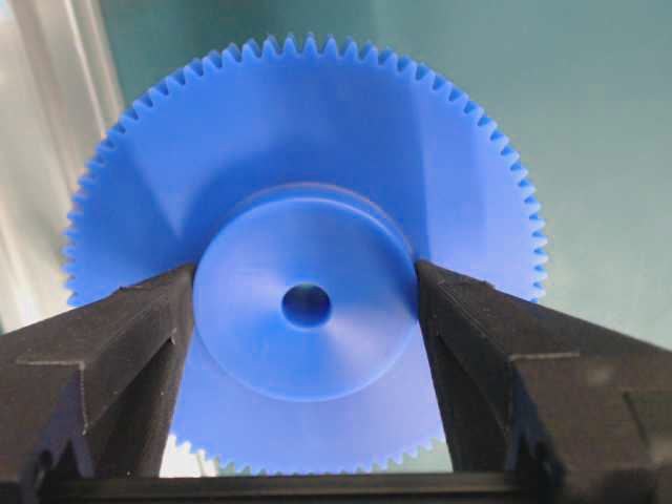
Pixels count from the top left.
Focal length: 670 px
Q1. need distance point 593,349 to the large gear at pixel 306,158
Measure in inches. Round it. Write numbers in words.
A1. Three inches

Q2. point 155,55 vs point 267,319, which is further away
A2. Point 155,55

Q3. Find the depth of the large gear at pixel 306,158. Measure in inches. Round it. Write numbers in words.
A3. Six inches

Q4. Point 593,349 — depth? Measure in inches. Round it. Write numbers in words.
A4. Four inches

Q5. Identify whichever of point 41,235 and point 601,383 lies farther from the camera.
A5. Point 41,235

Q6. Would you say point 251,410 lies more than 5 inches from where the camera is?
A6. Yes

Q7. How far off is point 561,190 from whoever took this picture? Measure in inches. Round it. Write numbers in words.
A7. Ten inches

